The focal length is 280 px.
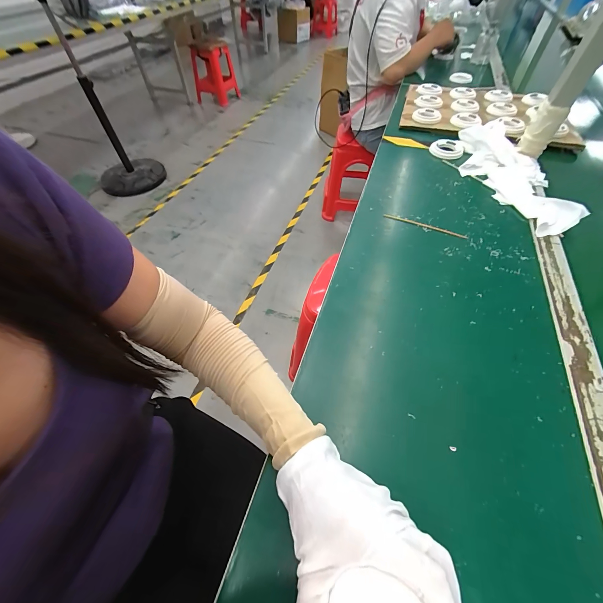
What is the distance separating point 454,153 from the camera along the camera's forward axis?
665 millimetres

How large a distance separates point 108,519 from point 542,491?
0.440 m

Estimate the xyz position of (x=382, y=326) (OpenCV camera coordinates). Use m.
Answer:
(0.107, 0.033, 0.366)

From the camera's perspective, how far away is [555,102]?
589 mm

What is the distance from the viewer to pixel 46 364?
0.174 m

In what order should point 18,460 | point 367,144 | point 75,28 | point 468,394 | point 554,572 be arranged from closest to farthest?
point 18,460 < point 554,572 < point 468,394 < point 367,144 < point 75,28

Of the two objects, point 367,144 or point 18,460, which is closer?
point 18,460

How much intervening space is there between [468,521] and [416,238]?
15.21 inches

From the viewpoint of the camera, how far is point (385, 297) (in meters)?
0.397

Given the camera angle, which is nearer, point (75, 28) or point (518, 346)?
point (518, 346)

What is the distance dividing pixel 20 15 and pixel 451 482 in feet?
8.485

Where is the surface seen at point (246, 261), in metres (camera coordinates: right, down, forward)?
(-0.304, -0.223, 1.520)

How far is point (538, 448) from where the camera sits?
0.912 feet

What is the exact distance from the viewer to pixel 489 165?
2.064 ft

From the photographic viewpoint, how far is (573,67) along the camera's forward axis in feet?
1.734

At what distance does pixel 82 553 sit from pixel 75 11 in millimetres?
2332

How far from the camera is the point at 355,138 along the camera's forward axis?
1.415m

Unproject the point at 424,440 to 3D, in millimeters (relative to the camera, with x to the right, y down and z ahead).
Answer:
(126, 143, 282)

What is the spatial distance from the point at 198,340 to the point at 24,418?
0.514 feet

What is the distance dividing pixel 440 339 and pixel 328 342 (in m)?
0.143

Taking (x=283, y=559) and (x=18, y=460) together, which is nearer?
(x=18, y=460)

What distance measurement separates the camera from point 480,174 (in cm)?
62.5

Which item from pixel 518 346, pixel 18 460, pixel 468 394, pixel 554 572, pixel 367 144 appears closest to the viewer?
pixel 18 460
